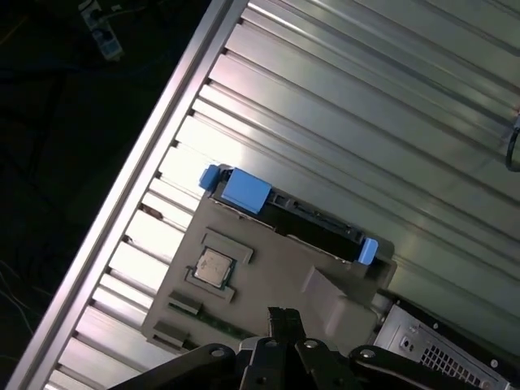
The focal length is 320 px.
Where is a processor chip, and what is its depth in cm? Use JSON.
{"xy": [214, 266], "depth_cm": 34.1}
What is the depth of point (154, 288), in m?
0.36
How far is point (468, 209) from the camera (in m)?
0.36
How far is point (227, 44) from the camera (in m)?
0.36
